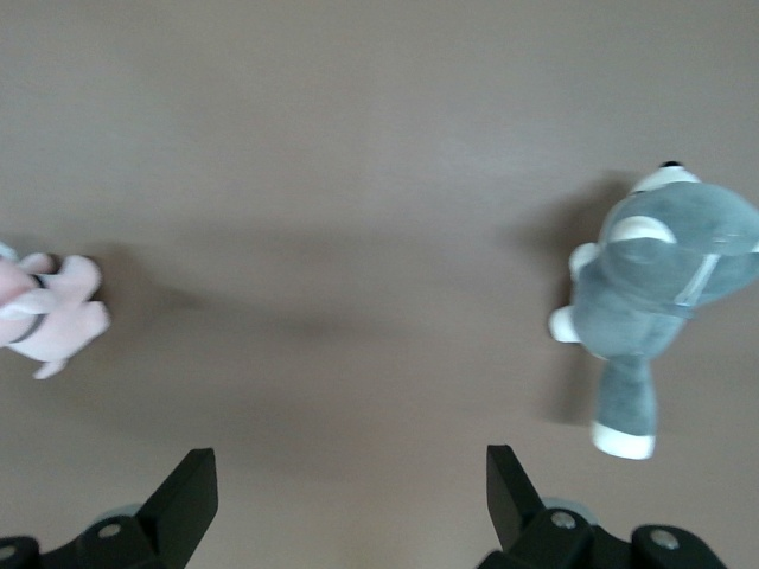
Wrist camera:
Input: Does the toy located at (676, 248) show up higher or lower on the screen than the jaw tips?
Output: higher
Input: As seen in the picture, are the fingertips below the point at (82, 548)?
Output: no
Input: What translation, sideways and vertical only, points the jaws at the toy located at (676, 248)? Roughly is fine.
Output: right: 235mm, up: 67mm
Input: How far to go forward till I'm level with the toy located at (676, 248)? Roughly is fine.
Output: 187mm
